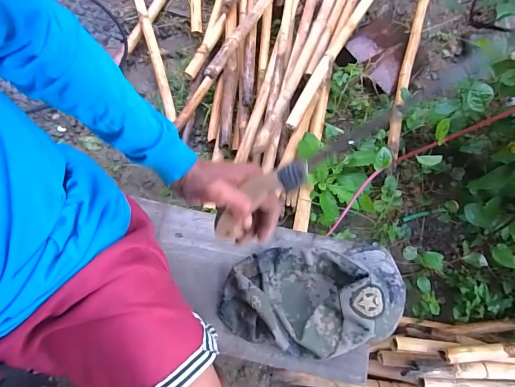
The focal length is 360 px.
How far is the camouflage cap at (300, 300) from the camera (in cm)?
52.9
